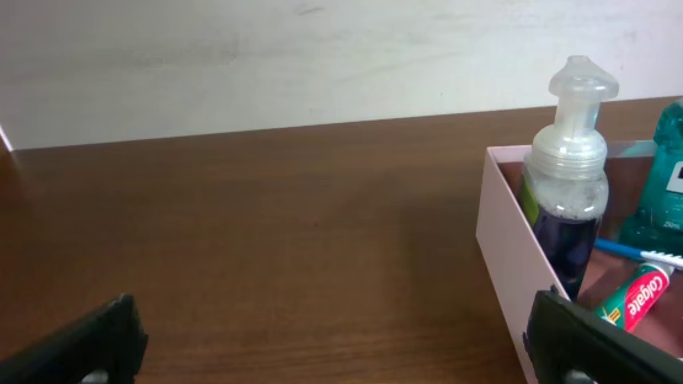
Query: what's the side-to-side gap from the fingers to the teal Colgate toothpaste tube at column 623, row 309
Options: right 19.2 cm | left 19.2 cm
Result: right 19.2 cm
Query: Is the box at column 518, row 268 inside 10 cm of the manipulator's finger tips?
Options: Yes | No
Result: No
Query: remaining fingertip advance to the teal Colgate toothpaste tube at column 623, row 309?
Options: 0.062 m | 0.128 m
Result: 0.128 m
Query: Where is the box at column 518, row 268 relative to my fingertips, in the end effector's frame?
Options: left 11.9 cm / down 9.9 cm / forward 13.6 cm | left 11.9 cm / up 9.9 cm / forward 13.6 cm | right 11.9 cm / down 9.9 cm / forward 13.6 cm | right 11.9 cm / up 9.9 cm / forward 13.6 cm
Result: right 11.9 cm / down 9.9 cm / forward 13.6 cm
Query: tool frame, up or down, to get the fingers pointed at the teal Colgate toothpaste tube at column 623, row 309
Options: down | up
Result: down
